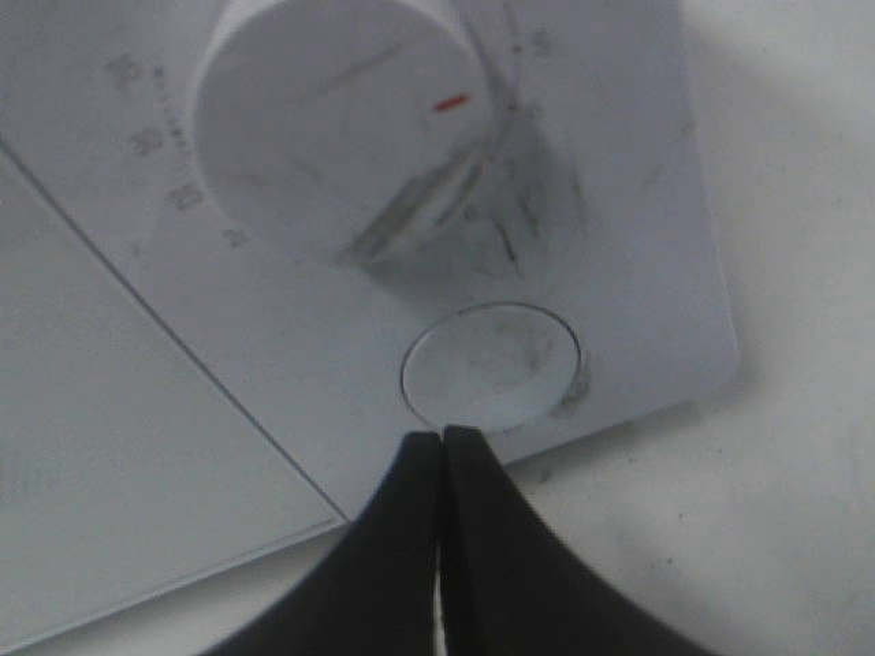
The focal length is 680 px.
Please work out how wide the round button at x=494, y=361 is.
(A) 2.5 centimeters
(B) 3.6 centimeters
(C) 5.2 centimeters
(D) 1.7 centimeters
(B)
